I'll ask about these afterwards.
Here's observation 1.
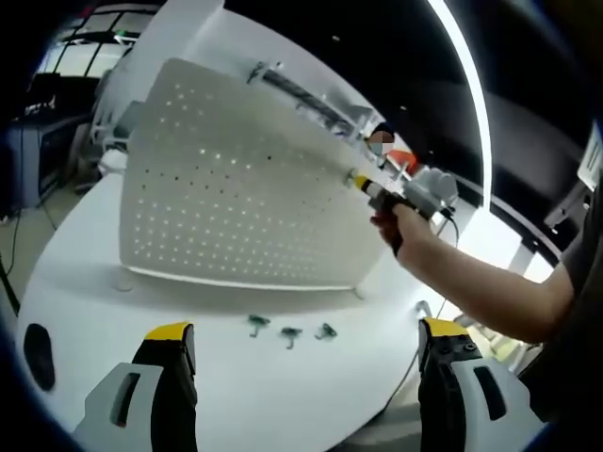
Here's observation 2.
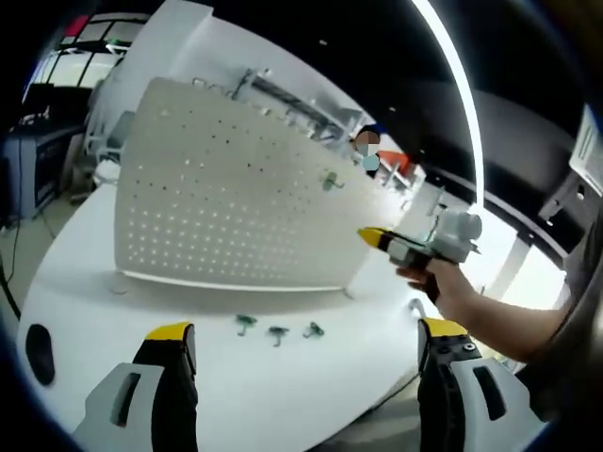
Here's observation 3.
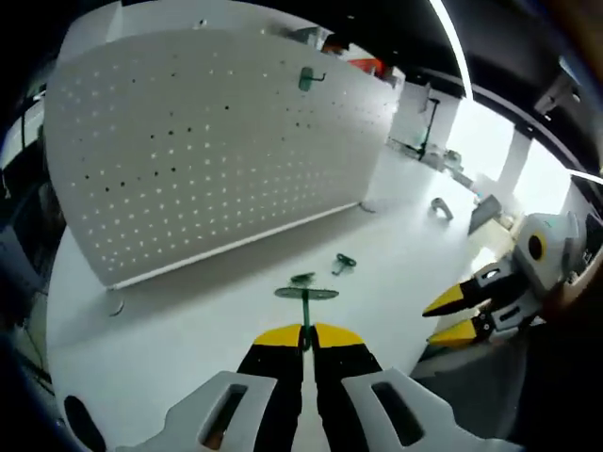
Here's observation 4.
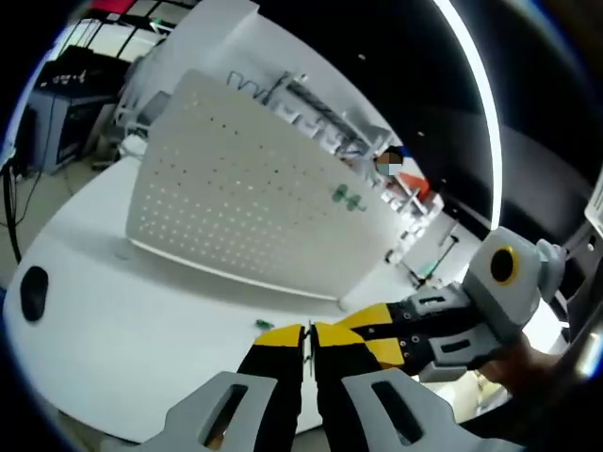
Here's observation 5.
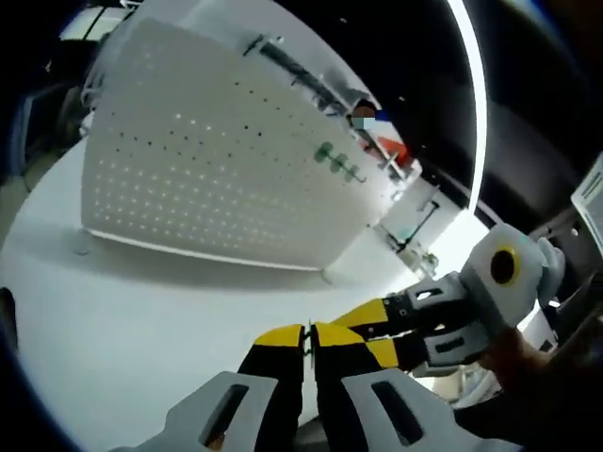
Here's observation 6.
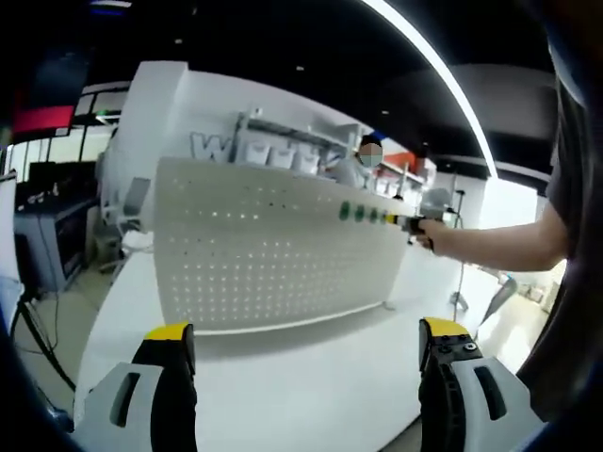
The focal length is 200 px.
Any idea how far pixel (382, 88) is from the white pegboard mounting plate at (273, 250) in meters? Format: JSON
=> {"result_m": 2.863}
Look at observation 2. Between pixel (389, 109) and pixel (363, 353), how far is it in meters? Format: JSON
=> {"result_m": 3.478}
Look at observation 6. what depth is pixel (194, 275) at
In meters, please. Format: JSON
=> {"result_m": 0.338}
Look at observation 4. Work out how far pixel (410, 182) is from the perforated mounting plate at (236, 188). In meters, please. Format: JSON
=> {"result_m": 4.357}
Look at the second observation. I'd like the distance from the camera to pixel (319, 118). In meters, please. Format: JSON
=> {"result_m": 2.567}
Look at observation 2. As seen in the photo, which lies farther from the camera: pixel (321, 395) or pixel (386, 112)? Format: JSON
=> {"result": "pixel (386, 112)"}
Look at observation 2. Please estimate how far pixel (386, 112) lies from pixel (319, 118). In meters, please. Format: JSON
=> {"result_m": 1.275}
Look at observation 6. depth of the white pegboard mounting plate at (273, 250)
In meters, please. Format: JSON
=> {"result_m": 0.404}
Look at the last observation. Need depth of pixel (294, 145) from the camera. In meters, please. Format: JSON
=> {"result_m": 2.844}
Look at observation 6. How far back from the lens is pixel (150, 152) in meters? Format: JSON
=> {"result_m": 1.731}
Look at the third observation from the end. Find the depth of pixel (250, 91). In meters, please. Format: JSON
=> {"result_m": 2.107}
